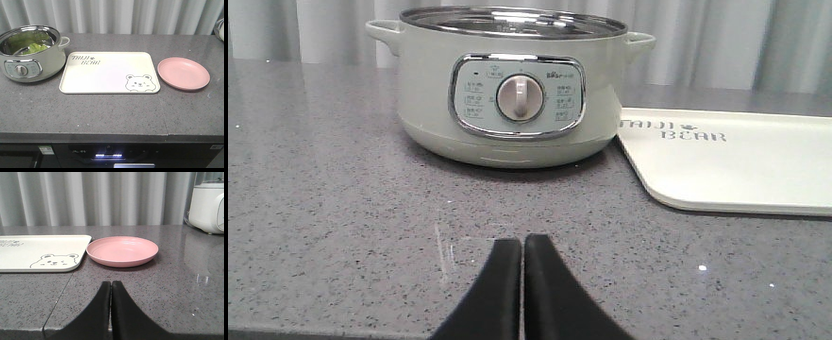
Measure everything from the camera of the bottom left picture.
Operator: Tell me how much farther the gripper must advance to line up with the pink plate near column 122, row 251. In mm, please. Answer in JSON.
Robot: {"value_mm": 364}
Operator: need to line the fingers up with the pink plate near column 122, row 251, which way, left or right? Answer in JSON.
Robot: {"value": "right"}
